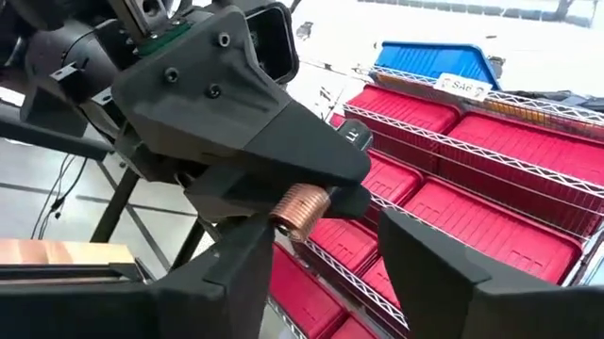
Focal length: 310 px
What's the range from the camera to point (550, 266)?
about 930 mm
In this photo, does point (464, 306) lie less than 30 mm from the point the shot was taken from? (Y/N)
N
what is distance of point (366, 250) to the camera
about 1367 mm
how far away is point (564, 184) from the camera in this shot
about 914 mm
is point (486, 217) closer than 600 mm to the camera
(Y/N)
N
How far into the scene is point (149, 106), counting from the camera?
about 110 mm
